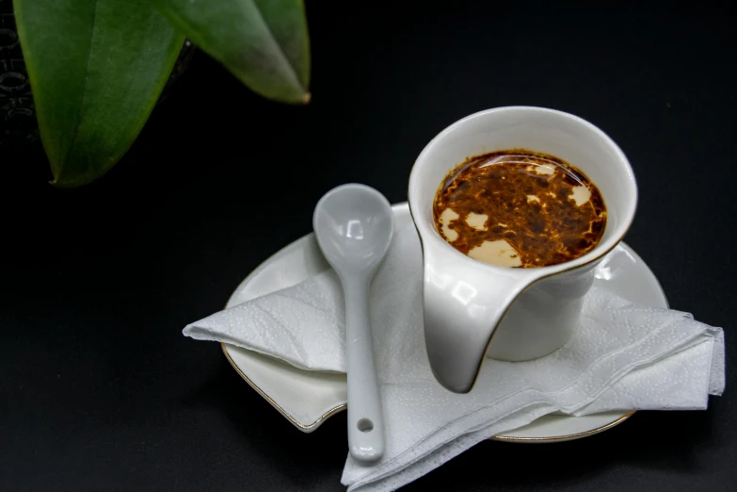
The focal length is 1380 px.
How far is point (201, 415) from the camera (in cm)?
44.4
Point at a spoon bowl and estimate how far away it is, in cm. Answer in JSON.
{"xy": [354, 228], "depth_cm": 46.9}
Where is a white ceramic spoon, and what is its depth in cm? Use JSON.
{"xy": [356, 269], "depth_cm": 45.7}
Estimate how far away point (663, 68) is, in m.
0.55
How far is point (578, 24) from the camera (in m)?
0.57
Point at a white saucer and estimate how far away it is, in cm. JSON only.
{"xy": [331, 387], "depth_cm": 43.4}
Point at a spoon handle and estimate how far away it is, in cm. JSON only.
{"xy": [362, 375], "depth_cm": 42.2}
